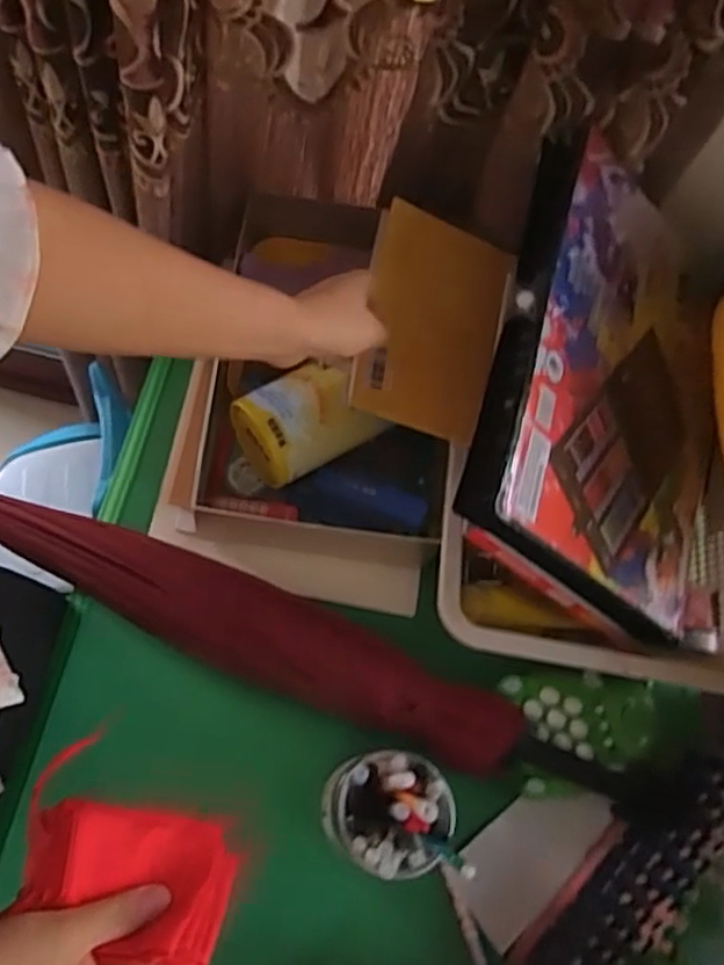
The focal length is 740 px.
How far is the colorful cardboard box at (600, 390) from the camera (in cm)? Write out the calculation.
Endpoints: (581, 131), (590, 621)
Actual size ≈ 39.6 cm
Size in pixels = √((590 − 581)² + (621 − 131)²) = 490 px
Distance = focal length × actual size / size in pixels = 740 × 39.6 / 490 = 59.8 cm
